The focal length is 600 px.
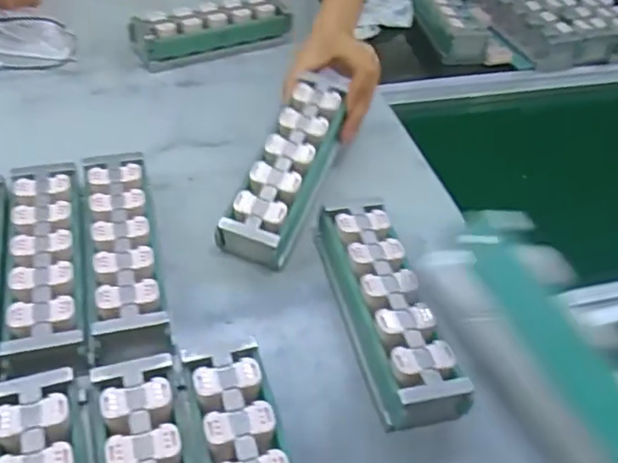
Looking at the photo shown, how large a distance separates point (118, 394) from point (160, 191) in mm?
242

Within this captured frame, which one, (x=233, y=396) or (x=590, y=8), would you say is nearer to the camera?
(x=233, y=396)

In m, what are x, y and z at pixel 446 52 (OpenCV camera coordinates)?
(0.189, -0.247, 0.835)

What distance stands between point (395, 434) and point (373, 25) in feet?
2.12

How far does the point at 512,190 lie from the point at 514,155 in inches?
2.28

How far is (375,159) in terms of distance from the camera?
0.64m

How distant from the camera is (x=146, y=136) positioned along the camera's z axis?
2.165 ft

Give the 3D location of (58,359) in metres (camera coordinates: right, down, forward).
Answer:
(-0.176, 0.090, 0.409)

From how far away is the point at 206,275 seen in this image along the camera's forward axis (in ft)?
1.67

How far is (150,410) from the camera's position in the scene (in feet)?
1.23

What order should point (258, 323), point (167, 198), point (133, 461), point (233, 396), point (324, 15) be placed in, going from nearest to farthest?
point (133, 461) → point (233, 396) → point (258, 323) → point (167, 198) → point (324, 15)

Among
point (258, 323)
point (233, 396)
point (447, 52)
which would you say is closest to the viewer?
point (233, 396)

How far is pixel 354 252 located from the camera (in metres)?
0.48

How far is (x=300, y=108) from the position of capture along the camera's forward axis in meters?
0.56

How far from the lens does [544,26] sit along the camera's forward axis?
0.84 meters

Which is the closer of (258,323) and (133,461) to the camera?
(133,461)

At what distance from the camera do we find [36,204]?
0.48m

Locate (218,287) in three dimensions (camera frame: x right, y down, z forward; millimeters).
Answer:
(-77, 48, 503)

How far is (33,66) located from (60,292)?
0.39 m

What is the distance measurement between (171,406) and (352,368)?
0.15 metres

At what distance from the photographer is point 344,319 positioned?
1.603ft

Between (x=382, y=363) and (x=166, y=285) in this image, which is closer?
(x=382, y=363)

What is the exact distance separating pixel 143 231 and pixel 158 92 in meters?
0.28
